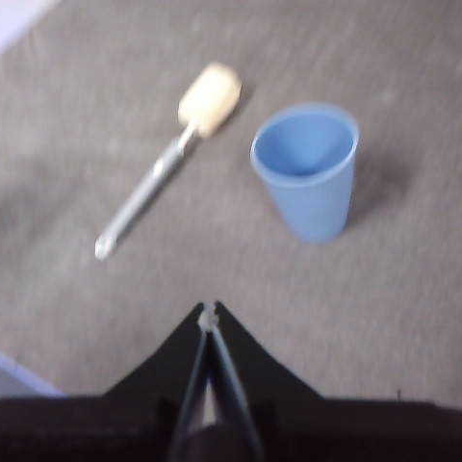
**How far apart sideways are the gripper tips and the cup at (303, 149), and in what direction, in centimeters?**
8.3 centimeters to the right

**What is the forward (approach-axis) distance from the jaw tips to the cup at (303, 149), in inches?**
10.4 inches

